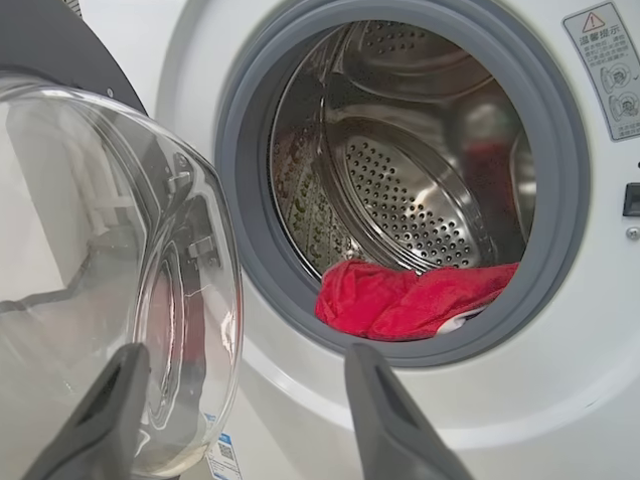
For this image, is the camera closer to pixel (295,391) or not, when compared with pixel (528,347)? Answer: No.
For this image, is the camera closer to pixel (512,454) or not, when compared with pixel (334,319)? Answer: Yes.
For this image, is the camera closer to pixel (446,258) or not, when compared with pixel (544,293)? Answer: No.
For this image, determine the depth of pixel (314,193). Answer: Approximately 85.9 centimeters.
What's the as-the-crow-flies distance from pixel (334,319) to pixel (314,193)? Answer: Approximately 36.9 centimeters.
